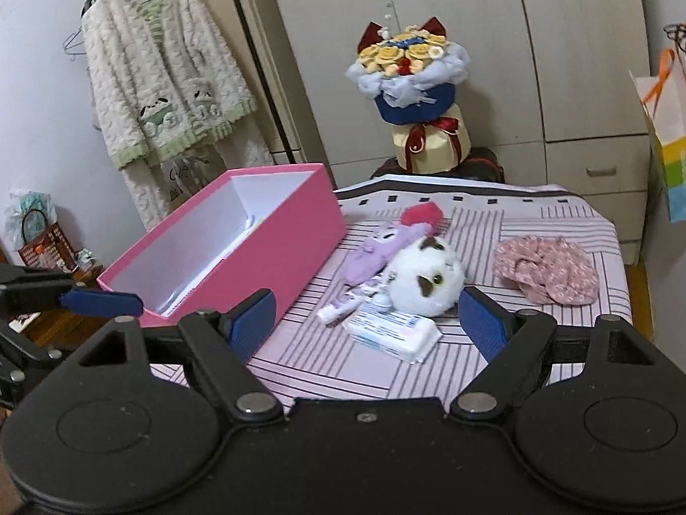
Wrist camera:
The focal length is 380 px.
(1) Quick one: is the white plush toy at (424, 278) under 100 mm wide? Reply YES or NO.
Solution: YES.
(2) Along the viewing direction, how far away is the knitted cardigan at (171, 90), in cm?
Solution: 104.3 cm.
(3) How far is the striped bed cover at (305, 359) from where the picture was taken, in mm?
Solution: 357 mm.
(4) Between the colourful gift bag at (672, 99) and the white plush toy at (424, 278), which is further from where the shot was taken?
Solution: The colourful gift bag.
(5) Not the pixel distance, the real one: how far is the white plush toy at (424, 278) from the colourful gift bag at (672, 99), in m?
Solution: 0.576 m.
